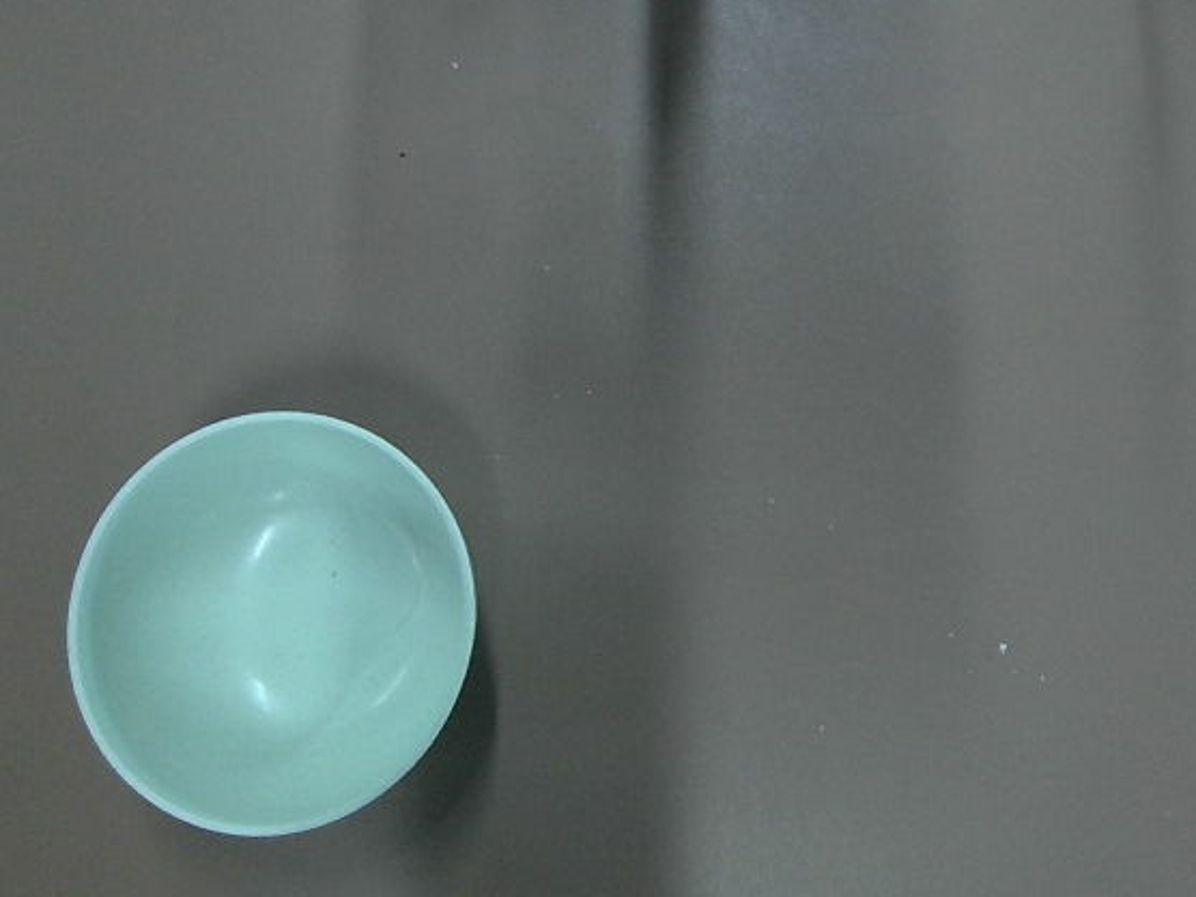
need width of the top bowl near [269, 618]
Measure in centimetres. Roughly 13 centimetres
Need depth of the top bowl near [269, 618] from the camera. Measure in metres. Roughly 0.37 metres
